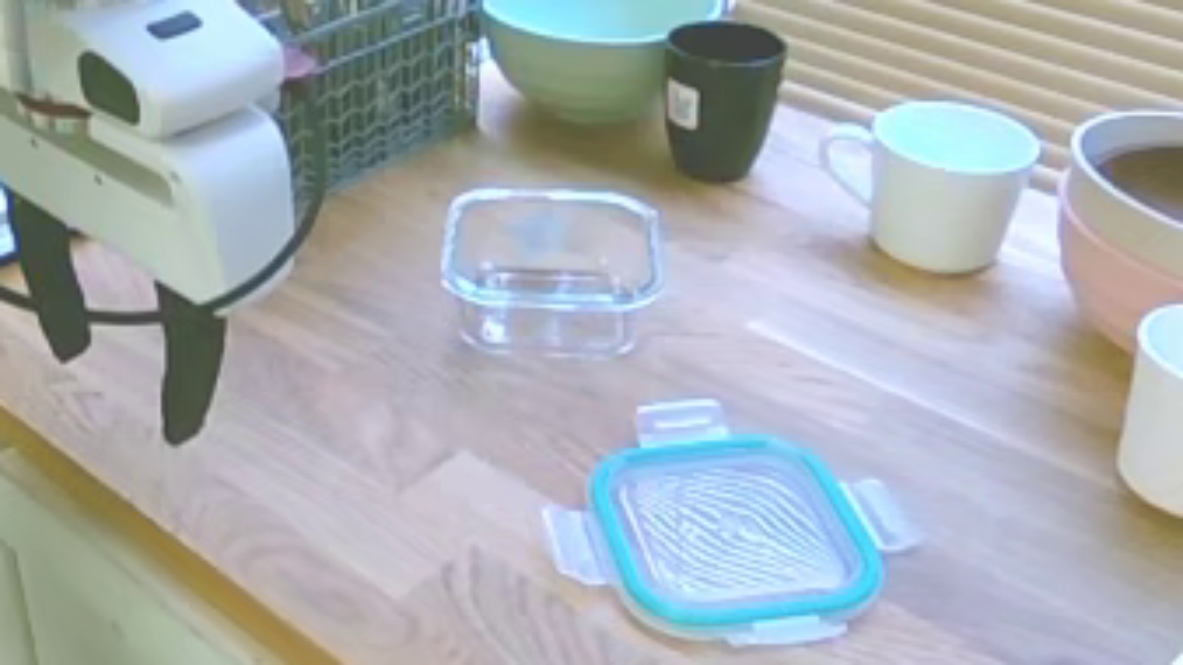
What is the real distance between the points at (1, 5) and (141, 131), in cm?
7.0
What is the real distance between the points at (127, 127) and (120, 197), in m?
0.049
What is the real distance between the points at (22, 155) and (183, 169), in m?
0.127
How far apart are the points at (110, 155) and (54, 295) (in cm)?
12.1
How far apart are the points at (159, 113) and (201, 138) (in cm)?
2.3
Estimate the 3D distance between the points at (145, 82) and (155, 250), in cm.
8.6
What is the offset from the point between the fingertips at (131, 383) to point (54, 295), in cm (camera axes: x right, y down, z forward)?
-3.6, -4.1, -0.2
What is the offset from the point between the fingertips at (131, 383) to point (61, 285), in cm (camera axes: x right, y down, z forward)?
-3.3, -4.6, -0.1
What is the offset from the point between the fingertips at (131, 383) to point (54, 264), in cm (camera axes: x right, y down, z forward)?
-3.4, -5.6, -0.9
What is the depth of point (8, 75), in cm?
51.9
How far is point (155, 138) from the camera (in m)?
0.499
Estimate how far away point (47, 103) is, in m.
0.535
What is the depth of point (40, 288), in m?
0.641
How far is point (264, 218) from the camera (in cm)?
52.0
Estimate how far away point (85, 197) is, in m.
0.566
